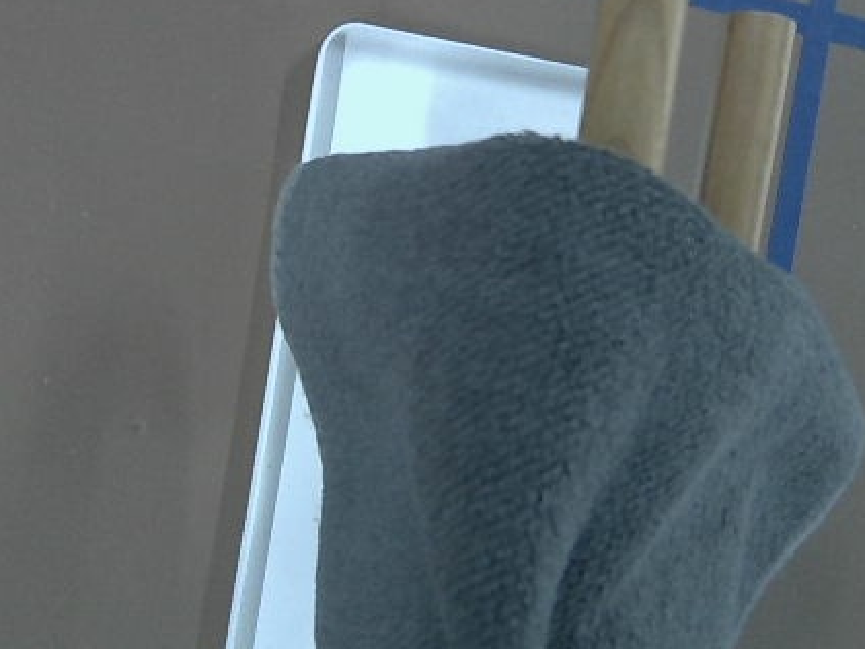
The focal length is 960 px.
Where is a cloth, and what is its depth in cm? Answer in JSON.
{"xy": [586, 415], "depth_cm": 10.9}
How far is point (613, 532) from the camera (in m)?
0.11
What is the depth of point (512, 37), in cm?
29.3
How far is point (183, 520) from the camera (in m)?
0.28
